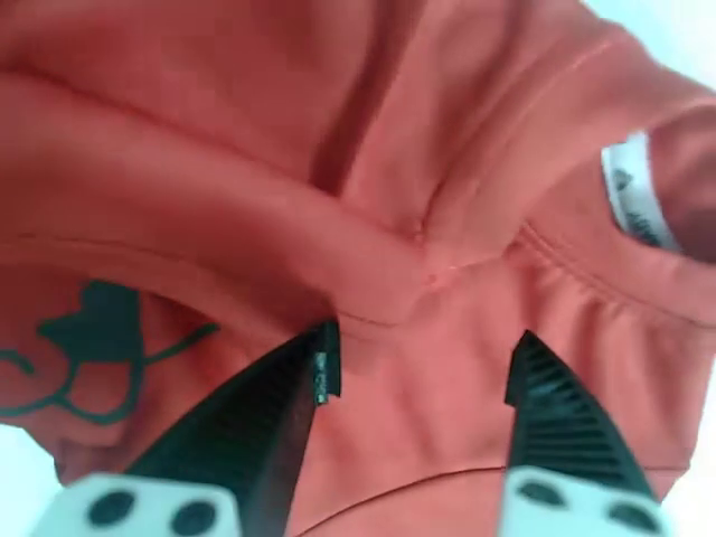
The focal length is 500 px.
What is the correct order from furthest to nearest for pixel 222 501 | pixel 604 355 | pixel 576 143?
1. pixel 604 355
2. pixel 576 143
3. pixel 222 501

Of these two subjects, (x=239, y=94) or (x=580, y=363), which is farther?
(x=580, y=363)

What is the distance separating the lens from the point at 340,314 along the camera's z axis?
5.12 inches

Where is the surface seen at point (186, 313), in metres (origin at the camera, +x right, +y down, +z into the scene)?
(-0.048, 0.012, 0.133)

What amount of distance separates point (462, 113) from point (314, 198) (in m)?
0.04

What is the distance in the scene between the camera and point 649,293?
0.13m

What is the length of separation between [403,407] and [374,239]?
0.06 m

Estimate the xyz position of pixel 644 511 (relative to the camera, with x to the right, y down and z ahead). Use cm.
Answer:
(3.9, 3.4, 7.1)

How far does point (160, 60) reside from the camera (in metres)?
0.11

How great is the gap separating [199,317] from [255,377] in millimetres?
37

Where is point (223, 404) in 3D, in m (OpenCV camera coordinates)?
(-0.028, 0.026, 0.097)

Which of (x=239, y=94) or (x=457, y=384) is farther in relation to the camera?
(x=457, y=384)

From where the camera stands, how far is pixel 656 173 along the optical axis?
126 millimetres

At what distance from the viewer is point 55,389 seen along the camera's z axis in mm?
133

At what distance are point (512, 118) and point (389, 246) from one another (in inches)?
1.57

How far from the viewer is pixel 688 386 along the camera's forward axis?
0.464 ft

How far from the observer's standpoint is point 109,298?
0.13 m

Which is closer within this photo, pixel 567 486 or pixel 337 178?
pixel 567 486

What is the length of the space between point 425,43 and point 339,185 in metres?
0.04

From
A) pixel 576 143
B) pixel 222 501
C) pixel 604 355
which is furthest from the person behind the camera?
pixel 604 355

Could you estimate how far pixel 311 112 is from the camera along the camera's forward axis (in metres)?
0.12

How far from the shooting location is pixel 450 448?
15.4cm

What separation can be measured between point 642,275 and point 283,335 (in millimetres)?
96
